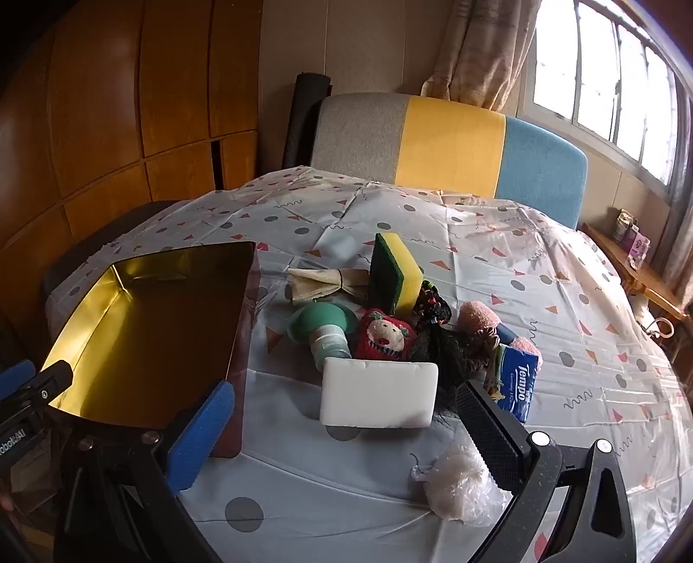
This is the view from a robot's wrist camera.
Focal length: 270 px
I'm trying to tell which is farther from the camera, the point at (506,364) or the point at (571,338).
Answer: The point at (571,338)
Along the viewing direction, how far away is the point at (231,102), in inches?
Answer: Approximately 38.7 inches
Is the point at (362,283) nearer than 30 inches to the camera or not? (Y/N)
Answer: Y
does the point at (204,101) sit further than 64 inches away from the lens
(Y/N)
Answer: N
